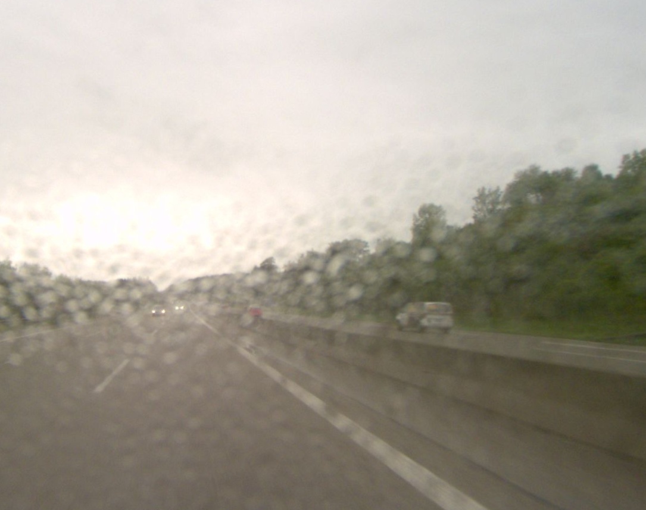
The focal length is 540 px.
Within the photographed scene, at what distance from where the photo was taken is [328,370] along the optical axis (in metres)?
13.2

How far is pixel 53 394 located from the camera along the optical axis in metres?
9.27

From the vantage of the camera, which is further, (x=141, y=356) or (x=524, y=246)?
(x=524, y=246)

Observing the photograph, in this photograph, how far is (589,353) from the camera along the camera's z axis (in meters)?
22.4

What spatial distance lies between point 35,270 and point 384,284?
153 ft

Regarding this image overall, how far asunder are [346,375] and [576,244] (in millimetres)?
42558

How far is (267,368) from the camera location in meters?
13.3

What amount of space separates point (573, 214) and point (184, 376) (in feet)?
185

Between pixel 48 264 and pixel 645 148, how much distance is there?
219 feet

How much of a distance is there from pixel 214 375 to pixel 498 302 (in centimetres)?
4441

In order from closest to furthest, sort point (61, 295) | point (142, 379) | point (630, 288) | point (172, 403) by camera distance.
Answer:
point (172, 403) < point (142, 379) < point (630, 288) < point (61, 295)

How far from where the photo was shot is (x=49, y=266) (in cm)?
5710

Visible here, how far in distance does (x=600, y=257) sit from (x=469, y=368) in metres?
38.7

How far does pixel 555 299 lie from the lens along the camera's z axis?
44793 mm

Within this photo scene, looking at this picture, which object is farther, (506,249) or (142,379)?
(506,249)

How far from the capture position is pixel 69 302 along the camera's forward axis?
67163 mm

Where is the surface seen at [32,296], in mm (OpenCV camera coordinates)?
(-33134, 4440, 55397)

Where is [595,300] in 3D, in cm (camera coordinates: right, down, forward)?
(1654, 327, 4154)

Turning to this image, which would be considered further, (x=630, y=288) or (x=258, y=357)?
(x=630, y=288)

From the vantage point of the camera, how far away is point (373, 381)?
11619 millimetres

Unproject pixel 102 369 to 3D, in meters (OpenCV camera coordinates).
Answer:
(-5.83, 3.00, 13.11)

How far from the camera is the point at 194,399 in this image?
8.87 m

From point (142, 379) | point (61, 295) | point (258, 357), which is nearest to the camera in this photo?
point (142, 379)
